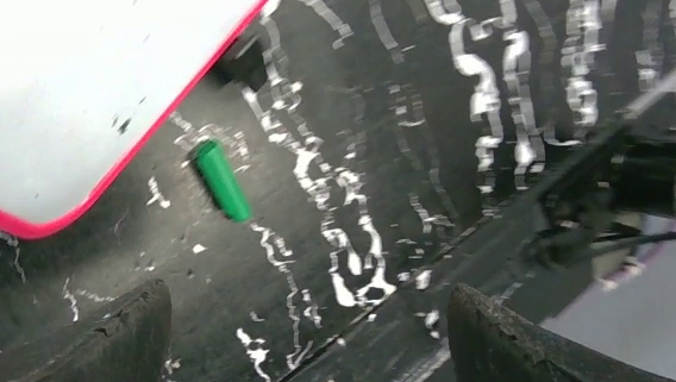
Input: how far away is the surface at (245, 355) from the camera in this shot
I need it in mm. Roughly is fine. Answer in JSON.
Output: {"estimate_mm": 278}
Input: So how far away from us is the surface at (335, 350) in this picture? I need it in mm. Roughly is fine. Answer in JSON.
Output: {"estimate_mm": 312}
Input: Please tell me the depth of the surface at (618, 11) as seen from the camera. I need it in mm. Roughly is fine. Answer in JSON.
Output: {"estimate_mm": 427}
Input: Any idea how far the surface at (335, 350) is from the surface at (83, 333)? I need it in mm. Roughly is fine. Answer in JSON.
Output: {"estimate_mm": 233}
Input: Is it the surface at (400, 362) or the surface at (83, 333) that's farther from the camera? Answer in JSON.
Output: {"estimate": "surface at (400, 362)"}
